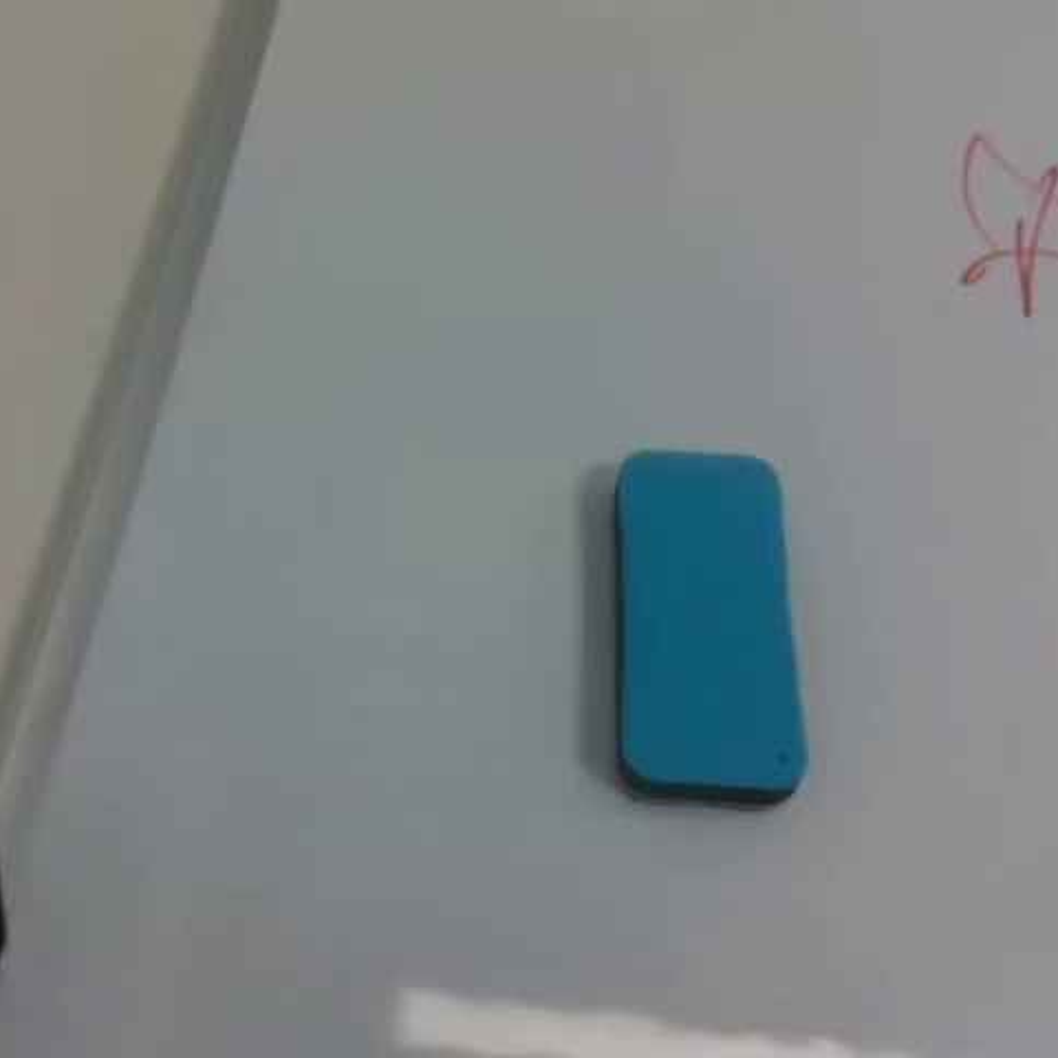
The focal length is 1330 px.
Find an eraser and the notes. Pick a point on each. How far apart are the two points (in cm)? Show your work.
Eraser: at (704, 622), depth ≈ 36.8 cm
Notes: at (1037, 232), depth ≈ 47.8 cm
Offset in the image plane ≈ 19.1 cm
Depth offset = 47.8 - 36.8 = 11.0 cm
Total distance = √(offset in the image plane² + depth offset²) = √(19.1² + 11.0²) = 22.0 cm
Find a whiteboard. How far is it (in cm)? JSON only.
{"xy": [395, 441], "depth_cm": 41.3}
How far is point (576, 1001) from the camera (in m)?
0.32
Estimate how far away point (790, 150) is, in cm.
49.2
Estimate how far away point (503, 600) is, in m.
0.39
